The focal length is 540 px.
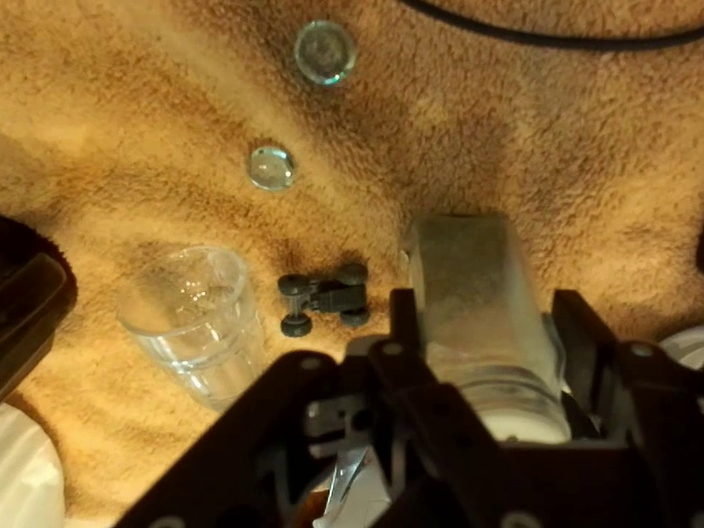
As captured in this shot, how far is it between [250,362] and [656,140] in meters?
0.187

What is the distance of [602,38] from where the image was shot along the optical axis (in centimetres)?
17.2

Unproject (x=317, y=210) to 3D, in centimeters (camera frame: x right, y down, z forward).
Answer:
(-1.4, -2.2, 22.2)

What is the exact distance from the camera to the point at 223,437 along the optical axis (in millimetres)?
96

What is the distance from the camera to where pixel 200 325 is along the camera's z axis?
0.212 metres

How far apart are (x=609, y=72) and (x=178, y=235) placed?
0.179 m

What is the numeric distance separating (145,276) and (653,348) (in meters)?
0.199

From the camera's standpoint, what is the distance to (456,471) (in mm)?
78

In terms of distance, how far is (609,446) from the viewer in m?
0.095

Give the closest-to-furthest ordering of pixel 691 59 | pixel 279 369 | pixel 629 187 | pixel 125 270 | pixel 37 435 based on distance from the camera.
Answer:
1. pixel 279 369
2. pixel 691 59
3. pixel 629 187
4. pixel 125 270
5. pixel 37 435

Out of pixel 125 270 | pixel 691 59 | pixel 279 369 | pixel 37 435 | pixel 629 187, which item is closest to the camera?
pixel 279 369

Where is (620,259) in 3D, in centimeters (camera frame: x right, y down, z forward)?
(10.9, -0.2, 21.2)

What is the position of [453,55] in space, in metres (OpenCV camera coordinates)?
(0.035, -0.072, 0.183)

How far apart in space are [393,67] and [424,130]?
0.025 meters

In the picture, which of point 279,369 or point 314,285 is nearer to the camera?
point 279,369

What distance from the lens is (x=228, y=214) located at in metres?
0.227

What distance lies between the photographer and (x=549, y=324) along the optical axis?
160mm

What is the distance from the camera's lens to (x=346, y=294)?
22.5 centimetres

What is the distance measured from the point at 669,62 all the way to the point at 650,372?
0.117 metres

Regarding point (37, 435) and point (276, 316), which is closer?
point (276, 316)

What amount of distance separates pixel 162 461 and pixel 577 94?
288mm

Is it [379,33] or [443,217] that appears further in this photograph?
[443,217]

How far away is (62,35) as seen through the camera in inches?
7.91
